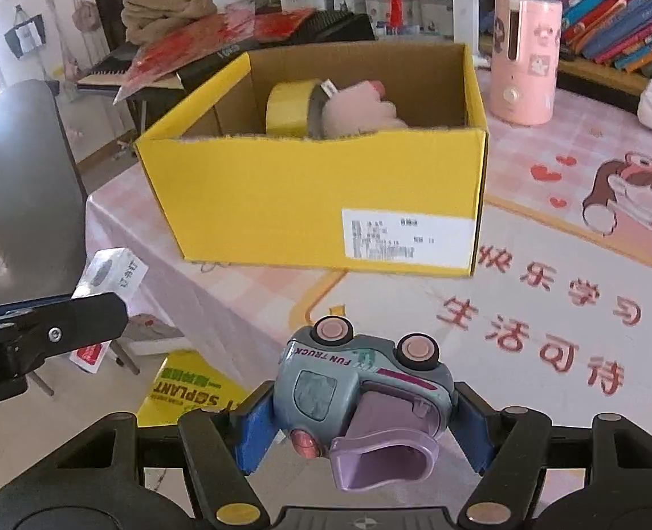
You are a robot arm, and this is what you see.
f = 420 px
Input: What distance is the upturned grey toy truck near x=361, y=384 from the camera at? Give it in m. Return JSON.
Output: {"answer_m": 0.118}
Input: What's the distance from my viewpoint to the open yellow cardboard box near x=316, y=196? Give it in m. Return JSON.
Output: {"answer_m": 0.275}
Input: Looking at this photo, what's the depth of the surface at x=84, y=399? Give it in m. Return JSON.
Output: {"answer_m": 1.149}
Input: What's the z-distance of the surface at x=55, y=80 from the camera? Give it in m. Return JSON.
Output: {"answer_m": 1.936}
